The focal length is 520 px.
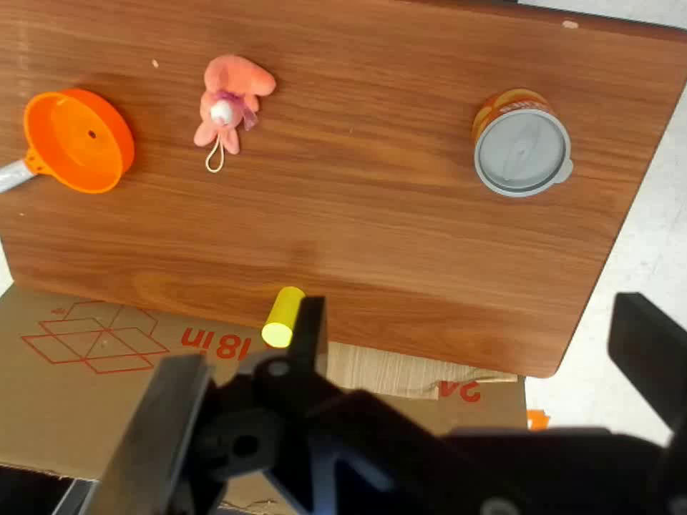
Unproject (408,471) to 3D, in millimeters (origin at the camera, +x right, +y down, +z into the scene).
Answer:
(10, 31, 75)

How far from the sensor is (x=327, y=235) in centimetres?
50.1

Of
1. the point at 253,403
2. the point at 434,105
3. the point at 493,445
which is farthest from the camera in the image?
the point at 434,105

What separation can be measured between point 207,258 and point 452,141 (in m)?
0.271

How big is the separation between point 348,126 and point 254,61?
90mm

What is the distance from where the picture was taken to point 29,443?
1.671 feet

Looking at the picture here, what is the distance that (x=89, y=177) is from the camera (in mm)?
495

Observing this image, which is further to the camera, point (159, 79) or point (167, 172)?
point (167, 172)

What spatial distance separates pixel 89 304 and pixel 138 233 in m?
0.141

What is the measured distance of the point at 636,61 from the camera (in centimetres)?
37.1

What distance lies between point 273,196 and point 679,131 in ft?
3.313

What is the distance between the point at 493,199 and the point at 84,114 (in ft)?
1.175

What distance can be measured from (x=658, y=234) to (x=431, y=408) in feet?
3.142

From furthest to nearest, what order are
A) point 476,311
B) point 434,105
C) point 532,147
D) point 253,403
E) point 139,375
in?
1. point 139,375
2. point 476,311
3. point 434,105
4. point 532,147
5. point 253,403

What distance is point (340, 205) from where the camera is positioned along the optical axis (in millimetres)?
480

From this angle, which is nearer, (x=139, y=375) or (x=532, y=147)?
(x=532, y=147)

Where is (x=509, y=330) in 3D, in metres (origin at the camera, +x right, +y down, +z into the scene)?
(0.169, 0.074, 0.522)

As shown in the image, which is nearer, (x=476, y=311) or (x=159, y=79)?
(x=159, y=79)

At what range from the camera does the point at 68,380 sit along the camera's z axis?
21.86 inches

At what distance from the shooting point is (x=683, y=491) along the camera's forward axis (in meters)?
0.068

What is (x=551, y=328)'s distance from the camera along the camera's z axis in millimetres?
512

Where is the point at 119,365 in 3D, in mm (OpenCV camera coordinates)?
(-235, 115, 572)

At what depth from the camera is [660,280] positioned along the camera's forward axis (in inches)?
50.59
